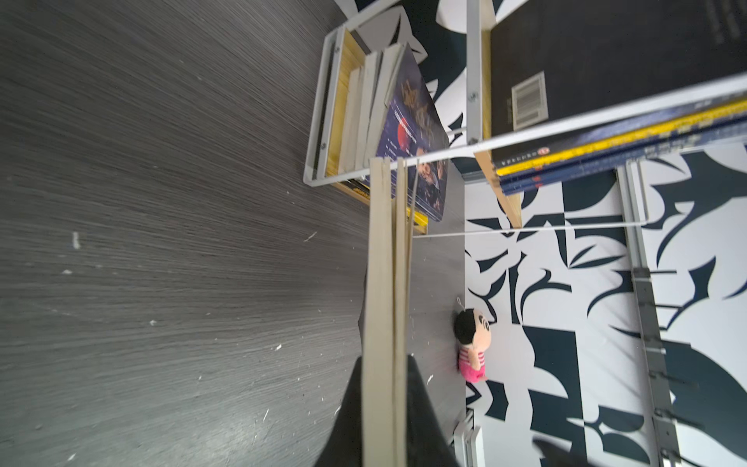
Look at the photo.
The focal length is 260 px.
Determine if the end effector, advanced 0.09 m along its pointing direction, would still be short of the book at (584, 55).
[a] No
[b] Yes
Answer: b
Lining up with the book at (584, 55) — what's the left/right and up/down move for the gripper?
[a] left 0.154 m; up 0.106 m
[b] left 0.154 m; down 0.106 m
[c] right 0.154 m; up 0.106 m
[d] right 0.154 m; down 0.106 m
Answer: c
